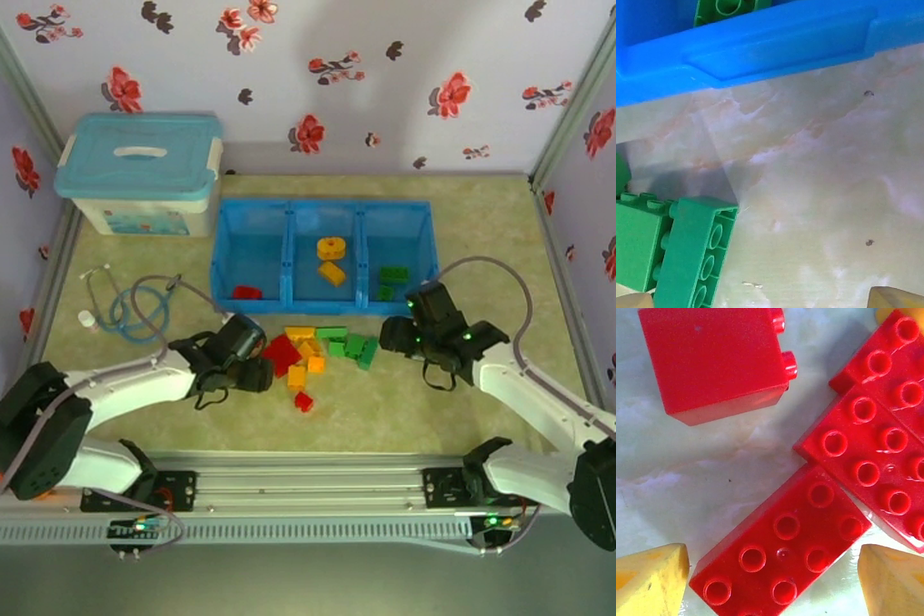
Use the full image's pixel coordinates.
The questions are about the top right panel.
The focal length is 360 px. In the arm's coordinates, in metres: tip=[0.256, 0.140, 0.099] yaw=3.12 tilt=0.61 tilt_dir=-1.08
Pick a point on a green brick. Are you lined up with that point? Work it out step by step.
Green brick: pixel (692, 264)
Spot straight below the gripper: (817, 255)
Offset right in the image ≈ -0.051 m
Offset up in the image ≈ 0.000 m
Image right, in the arm's axes = (cos(yaw), sin(yaw)) = (cos(3.12), sin(3.12)) = (-1.000, 0.022)
Image up, in the arm's axes = (-sin(yaw), cos(yaw)) = (-0.022, -1.000)
Move = offset right × image right + offset up × image up = -0.051 × (-1.000, 0.022) + 0.000 × (-0.022, -1.000) = (0.051, -0.001) m
Goal = tip + move = (0.256, 0.140) + (0.051, -0.001) = (0.307, 0.139) m
Distance to move = √(0.051² + (-0.001)²) = 0.051 m
Lined up (within 0.02 m)? 0.051 ≥ 0.02, so no
